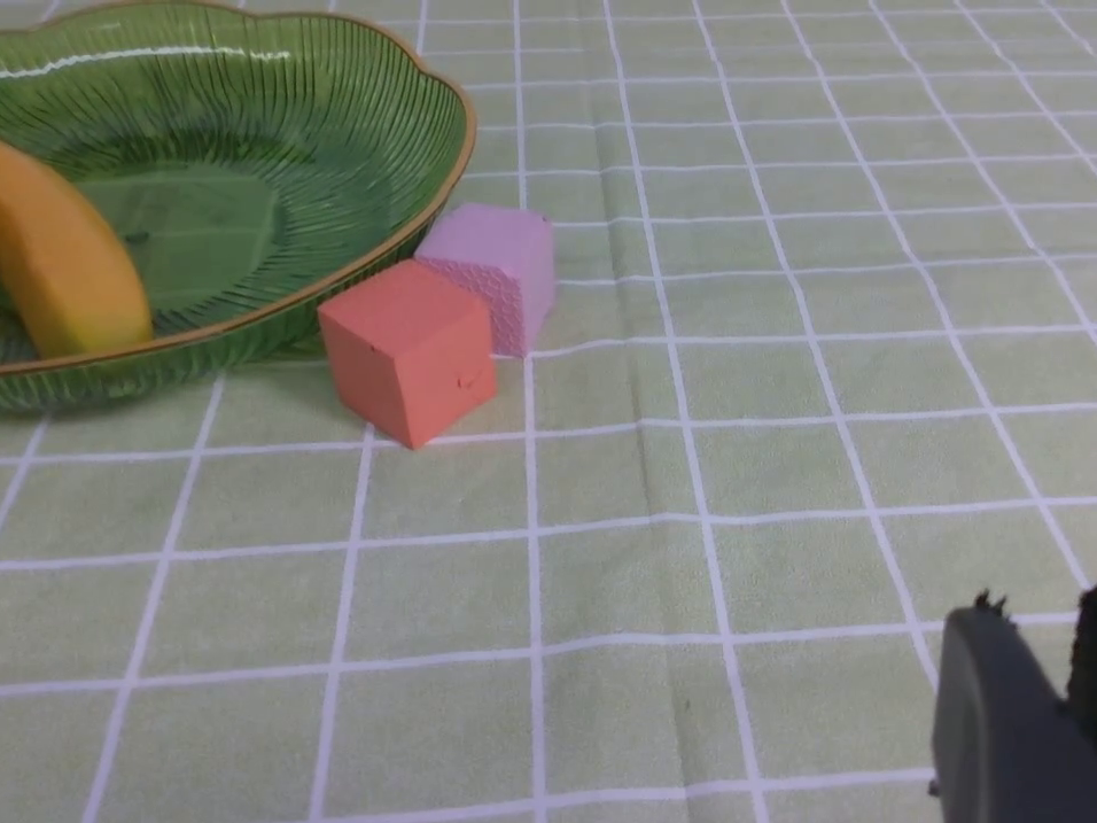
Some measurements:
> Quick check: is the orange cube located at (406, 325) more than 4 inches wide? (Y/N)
N
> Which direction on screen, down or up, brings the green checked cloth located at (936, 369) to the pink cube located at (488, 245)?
up
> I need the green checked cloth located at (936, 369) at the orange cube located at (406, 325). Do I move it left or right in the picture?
left
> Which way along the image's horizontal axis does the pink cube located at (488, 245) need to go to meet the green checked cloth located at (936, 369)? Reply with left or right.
right
